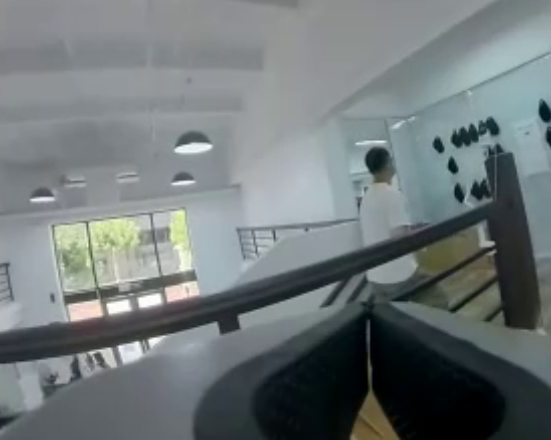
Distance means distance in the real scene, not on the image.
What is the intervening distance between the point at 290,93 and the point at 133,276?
5344 millimetres

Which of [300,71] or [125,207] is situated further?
[125,207]

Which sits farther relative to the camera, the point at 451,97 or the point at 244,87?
the point at 244,87

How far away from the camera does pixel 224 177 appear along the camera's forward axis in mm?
6843

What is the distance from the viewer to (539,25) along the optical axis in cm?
148.8

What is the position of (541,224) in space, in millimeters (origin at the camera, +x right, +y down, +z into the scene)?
(3043, 194, 2698)

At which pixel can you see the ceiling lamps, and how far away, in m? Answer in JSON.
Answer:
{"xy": [192, 141], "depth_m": 4.024}

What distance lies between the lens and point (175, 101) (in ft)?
17.34

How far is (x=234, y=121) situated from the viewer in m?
6.27

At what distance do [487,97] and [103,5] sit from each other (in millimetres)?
4748

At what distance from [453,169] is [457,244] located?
1084mm

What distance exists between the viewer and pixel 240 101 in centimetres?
567.0

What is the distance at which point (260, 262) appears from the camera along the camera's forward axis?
2474 millimetres

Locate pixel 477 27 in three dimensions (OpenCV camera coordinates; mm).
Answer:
(1353, -1324, 1500)

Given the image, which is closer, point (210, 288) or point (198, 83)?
point (198, 83)

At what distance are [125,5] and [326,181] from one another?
320.3 cm

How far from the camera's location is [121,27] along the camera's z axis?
3.30 metres

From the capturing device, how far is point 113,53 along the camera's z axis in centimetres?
376.5
